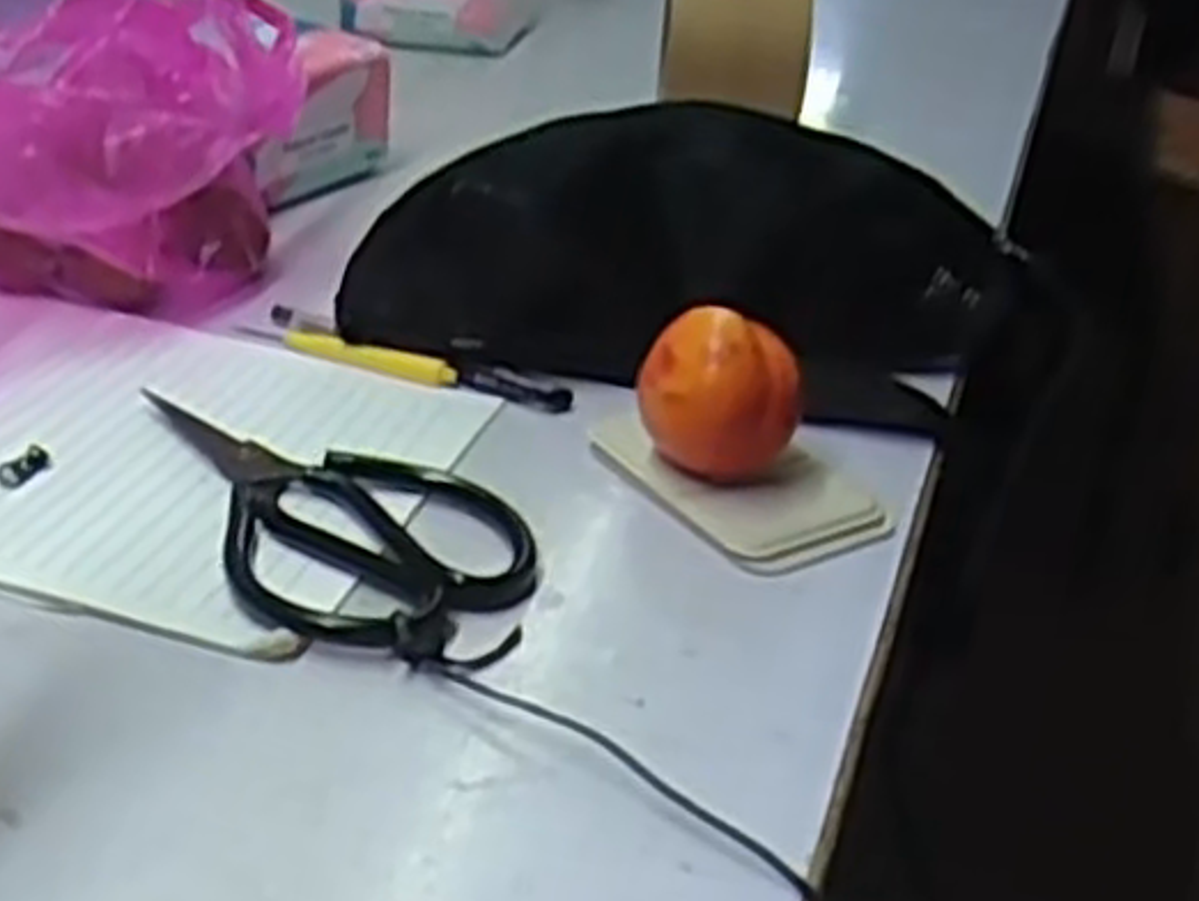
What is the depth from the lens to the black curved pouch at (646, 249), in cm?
61.4
